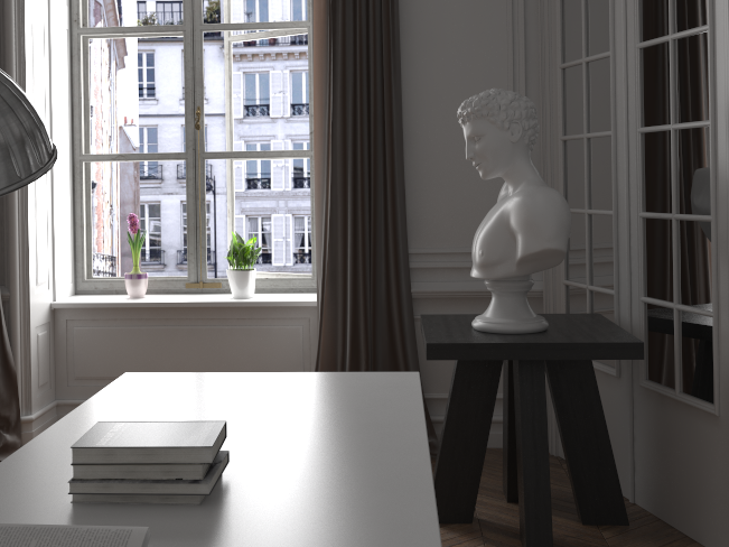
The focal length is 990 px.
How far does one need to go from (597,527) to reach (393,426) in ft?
6.00

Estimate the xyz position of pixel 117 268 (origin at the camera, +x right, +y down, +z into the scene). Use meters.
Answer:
(-2.13, -0.04, 8.45)

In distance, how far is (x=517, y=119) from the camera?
3.71m

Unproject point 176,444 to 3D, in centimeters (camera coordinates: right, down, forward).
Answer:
(-34, 31, 181)

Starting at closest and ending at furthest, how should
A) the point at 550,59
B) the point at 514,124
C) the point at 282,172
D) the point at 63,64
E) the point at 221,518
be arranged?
the point at 221,518 < the point at 514,124 < the point at 550,59 < the point at 63,64 < the point at 282,172

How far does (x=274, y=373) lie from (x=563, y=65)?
230 centimetres

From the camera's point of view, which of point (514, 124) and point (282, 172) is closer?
point (514, 124)

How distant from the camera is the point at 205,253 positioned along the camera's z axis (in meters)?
5.65

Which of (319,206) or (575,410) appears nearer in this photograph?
(575,410)

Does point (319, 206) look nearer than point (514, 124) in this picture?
No

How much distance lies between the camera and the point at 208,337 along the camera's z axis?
5380mm

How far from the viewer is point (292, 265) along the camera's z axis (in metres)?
8.56

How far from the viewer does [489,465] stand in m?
4.70

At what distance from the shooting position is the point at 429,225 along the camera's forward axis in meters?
4.94

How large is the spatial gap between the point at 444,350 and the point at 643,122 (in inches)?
49.1

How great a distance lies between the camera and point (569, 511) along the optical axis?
4.07 m

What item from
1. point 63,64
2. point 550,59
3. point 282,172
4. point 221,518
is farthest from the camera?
point 282,172

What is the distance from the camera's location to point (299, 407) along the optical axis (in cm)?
257

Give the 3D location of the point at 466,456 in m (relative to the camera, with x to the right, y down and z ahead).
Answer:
(0.39, 0.70, 3.91)

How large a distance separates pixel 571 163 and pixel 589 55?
51cm

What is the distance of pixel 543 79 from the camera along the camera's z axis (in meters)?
4.74

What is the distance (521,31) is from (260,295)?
2.03 metres

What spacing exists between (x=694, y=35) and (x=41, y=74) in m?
3.33
